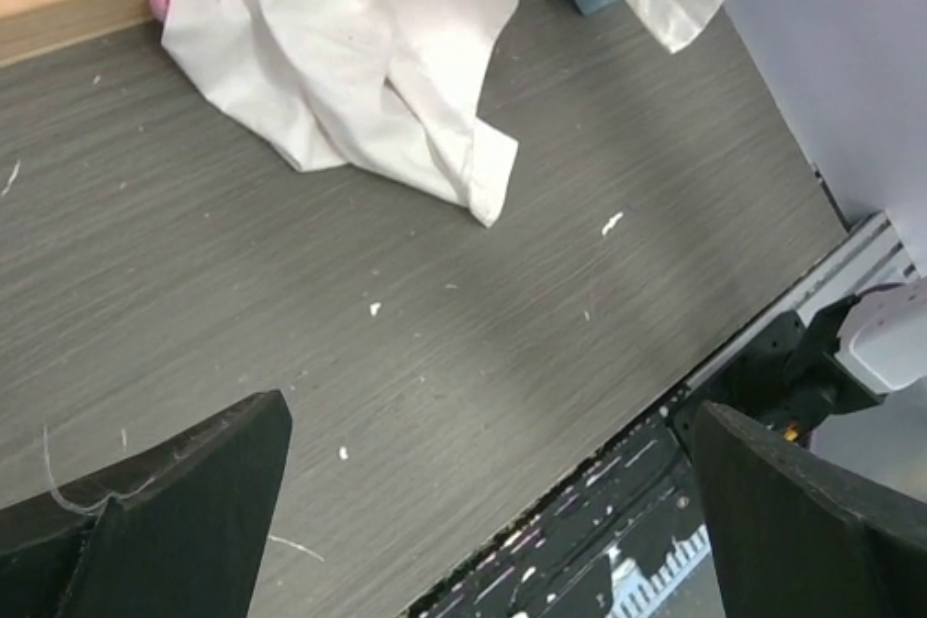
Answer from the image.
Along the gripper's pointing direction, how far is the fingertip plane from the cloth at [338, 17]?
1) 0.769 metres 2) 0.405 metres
2
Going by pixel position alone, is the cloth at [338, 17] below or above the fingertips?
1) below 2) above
2
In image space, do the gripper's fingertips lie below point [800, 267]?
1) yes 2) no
1
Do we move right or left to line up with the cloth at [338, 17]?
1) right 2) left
2
